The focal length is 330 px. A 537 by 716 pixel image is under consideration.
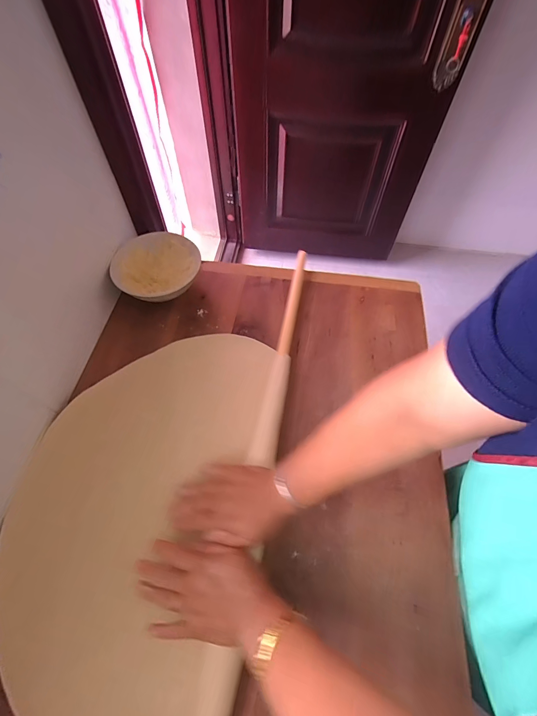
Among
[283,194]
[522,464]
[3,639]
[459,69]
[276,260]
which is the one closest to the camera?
[522,464]

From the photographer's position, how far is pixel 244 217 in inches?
60.70

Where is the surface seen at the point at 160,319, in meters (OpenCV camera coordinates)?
(-0.202, -0.071, 0.613)

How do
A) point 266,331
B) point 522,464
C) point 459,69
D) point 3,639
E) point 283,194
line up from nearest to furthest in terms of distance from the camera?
point 522,464, point 3,639, point 266,331, point 459,69, point 283,194

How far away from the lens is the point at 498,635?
18.7cm

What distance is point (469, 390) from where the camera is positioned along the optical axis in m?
0.233

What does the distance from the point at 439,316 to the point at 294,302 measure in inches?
47.72

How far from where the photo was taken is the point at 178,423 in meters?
0.545

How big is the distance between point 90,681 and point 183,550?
0.165 m

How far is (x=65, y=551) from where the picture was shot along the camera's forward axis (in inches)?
17.12

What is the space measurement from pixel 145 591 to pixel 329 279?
58.8cm

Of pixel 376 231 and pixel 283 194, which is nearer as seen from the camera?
pixel 283 194

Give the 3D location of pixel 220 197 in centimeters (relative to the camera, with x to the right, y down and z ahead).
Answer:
(-22.4, -74.7, 153.2)

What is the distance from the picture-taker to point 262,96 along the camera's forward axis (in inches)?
49.02

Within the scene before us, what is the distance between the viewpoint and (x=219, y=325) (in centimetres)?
61.6

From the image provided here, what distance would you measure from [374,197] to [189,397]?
1.421m

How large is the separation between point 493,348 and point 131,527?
1.615 feet

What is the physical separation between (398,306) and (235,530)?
0.494 meters

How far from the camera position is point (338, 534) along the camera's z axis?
0.443 meters

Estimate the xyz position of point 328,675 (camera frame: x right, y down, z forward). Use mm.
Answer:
(46, 242, 251)

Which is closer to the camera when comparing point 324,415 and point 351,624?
point 351,624

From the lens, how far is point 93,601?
1.349 feet
